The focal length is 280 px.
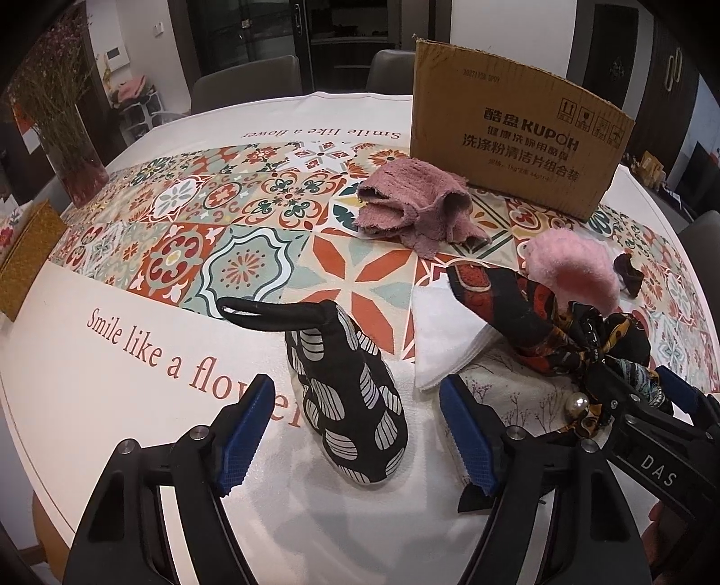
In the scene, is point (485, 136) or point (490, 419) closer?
point (490, 419)

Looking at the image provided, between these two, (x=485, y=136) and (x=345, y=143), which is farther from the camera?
(x=345, y=143)

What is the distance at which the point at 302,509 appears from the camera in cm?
12.1

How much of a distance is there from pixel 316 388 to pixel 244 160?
1.156ft

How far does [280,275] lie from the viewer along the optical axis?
0.677 feet

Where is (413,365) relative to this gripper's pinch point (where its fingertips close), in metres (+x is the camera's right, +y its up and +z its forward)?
(0.035, -0.002, 0.034)

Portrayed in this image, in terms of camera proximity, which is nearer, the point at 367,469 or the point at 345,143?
the point at 367,469

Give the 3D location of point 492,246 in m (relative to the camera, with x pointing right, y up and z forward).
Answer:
(0.117, 0.051, 0.215)

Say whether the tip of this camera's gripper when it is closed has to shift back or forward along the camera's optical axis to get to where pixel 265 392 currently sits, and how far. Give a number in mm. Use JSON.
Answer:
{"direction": "back", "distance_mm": 28}

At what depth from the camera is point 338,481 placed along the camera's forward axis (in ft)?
0.43

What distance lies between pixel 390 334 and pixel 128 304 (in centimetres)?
24.4

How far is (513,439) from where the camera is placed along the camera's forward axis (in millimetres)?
67

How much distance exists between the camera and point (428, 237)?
216 mm

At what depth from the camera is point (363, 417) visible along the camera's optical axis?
0.10 m

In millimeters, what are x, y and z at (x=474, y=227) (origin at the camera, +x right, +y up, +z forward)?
(98, 65, 209)

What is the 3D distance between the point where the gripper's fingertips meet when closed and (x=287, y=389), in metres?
0.05

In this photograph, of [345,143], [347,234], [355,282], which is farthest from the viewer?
[345,143]

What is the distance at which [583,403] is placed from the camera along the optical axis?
0.11 metres

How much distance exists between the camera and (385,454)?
10.7cm

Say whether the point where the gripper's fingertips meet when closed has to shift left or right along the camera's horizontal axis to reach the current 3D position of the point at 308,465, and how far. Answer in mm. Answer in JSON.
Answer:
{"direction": "left", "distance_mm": 27}

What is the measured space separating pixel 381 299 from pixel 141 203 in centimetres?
38.5

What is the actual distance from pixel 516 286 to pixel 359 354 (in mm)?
90

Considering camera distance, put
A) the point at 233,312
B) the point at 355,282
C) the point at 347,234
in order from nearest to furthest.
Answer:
1. the point at 233,312
2. the point at 355,282
3. the point at 347,234

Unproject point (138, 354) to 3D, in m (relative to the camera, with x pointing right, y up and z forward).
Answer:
(-0.179, -0.040, 0.173)

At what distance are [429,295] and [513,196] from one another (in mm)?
176

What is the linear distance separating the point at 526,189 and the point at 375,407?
274mm

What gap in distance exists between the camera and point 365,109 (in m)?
0.42
